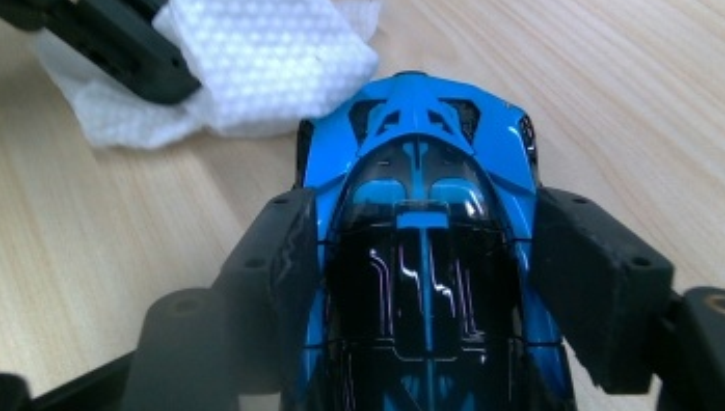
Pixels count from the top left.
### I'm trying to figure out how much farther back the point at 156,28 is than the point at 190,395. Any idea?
Around 9.2 centimeters.

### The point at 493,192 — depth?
Around 10.1 centimeters.

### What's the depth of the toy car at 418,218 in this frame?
Around 8.9 centimeters.

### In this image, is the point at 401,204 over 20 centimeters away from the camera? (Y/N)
N.

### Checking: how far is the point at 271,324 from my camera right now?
Around 6.7 centimeters.

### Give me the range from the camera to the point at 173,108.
Around 15.6 centimeters.

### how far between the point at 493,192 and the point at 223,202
Around 8.8 centimeters.

